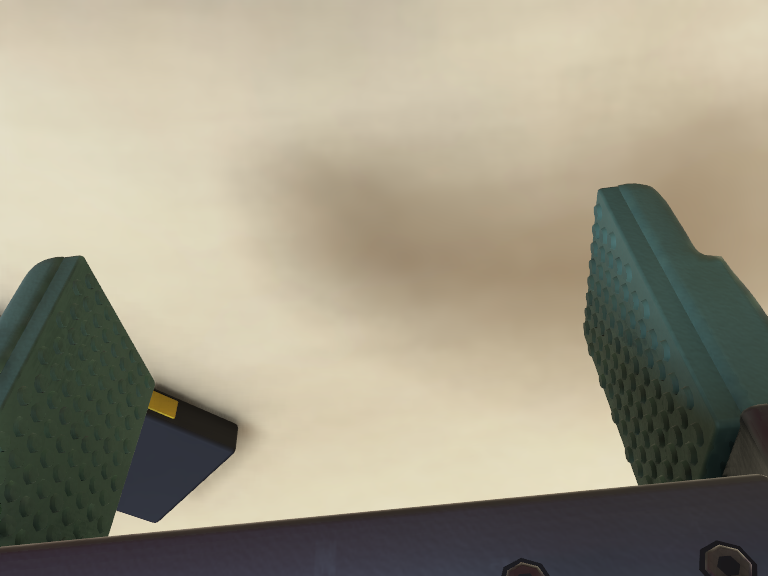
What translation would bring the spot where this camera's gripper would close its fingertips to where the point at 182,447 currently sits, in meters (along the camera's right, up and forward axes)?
(-0.067, -0.057, 0.107)

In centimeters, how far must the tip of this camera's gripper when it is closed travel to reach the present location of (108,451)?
5.4

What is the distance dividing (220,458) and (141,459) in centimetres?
2.9

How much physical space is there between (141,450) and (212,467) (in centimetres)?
2.7

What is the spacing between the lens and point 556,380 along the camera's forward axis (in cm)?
24.2

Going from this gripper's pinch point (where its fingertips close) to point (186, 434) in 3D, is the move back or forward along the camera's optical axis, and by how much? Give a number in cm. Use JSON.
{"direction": "forward", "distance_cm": 10.3}

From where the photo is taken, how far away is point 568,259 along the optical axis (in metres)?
0.204

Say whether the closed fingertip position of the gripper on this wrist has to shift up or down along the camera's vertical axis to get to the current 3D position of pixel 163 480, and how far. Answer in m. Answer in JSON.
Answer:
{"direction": "down", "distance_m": 0.072}

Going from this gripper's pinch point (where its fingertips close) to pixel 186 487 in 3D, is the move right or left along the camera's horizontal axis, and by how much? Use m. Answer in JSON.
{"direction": "left", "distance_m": 0.071}

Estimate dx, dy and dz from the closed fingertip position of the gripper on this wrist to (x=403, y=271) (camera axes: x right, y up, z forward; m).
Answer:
(0.013, 0.007, 0.074)

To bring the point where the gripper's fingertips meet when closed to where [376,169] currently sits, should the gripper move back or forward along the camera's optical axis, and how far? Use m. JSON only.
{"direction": "forward", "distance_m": 0.049}

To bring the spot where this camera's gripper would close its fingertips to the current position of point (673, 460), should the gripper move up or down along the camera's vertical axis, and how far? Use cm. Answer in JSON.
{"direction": "down", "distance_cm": 2.3}

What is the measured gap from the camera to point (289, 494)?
0.288 meters

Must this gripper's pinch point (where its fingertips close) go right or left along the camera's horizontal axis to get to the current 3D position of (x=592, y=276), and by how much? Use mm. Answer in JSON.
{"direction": "right", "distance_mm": 47}

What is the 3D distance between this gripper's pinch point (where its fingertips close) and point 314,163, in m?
0.061

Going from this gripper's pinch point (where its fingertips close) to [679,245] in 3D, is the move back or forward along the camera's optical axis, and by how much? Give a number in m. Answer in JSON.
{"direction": "back", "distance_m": 0.031}

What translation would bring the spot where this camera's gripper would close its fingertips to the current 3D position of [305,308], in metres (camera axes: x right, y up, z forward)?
(-0.019, -0.005, 0.083)

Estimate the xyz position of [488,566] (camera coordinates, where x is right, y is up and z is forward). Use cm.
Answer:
(1.0, -2.6, 6.0)

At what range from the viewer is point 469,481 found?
286 millimetres

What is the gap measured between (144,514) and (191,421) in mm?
57
